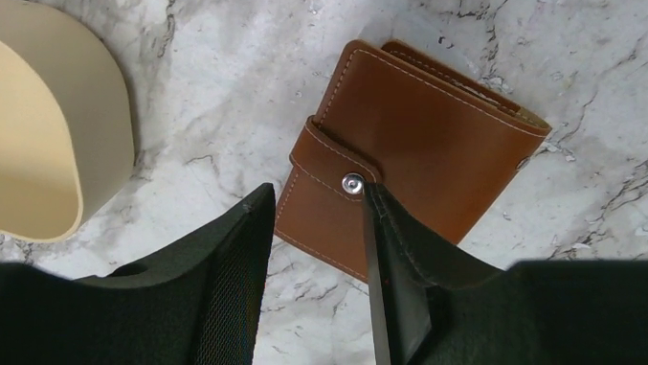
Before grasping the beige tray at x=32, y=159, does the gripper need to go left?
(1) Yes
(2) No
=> (1)
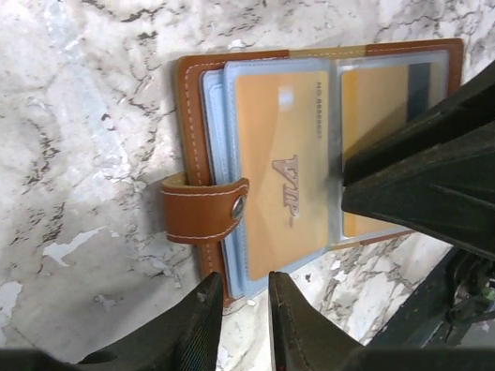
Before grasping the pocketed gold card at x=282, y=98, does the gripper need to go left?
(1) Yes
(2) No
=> (2)
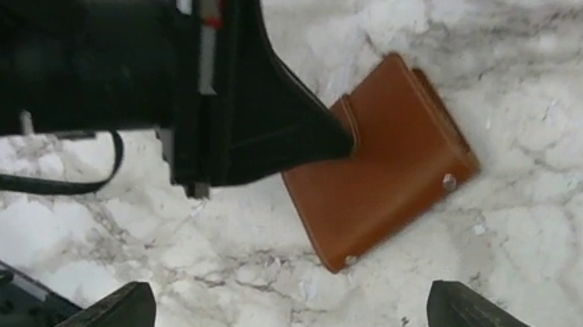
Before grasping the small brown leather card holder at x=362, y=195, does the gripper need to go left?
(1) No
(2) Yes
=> (1)
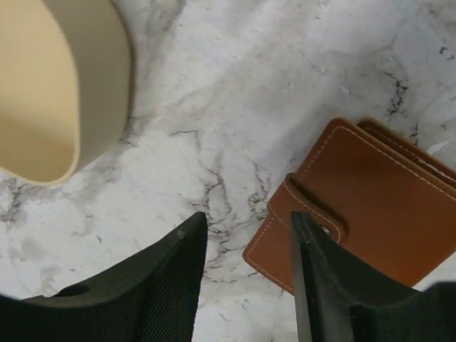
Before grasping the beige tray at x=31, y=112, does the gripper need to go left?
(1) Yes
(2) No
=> (1)
